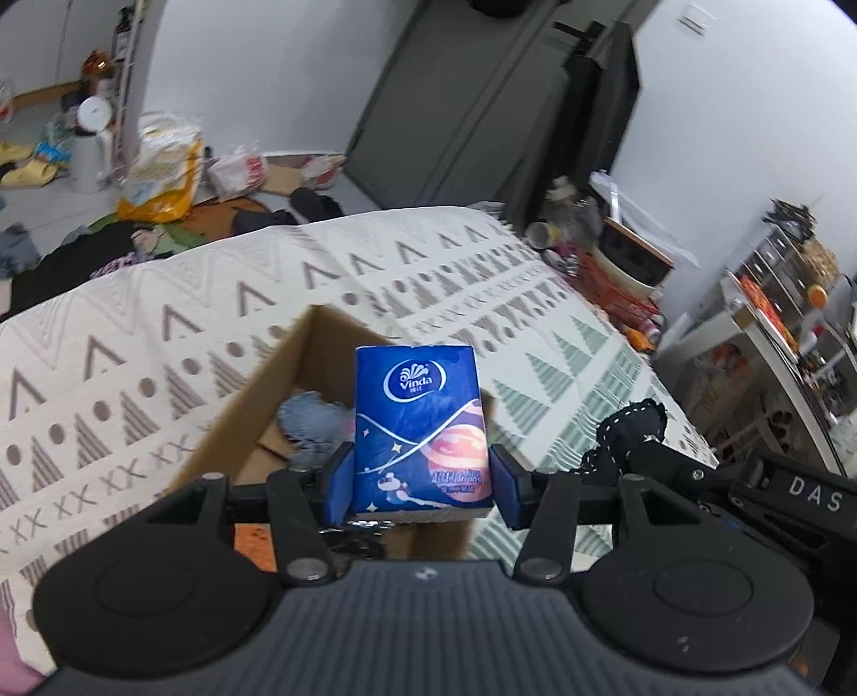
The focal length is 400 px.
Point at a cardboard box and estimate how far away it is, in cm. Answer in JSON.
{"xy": [310, 351], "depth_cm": 30.9}
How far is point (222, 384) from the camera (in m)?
0.30
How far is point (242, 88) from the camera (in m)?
0.96
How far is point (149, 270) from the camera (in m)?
0.32
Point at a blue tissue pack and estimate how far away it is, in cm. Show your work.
Position in the image: (421, 445)
Endpoints: (355, 430), (484, 429)
Apparent size = √((484 − 355)² + (430 − 429)²) = 129 px
Physical size ≈ 4.7 cm
Distance from the camera = focal length × physical size / apparent size = 400 × 4.7 / 129 = 14.6 cm
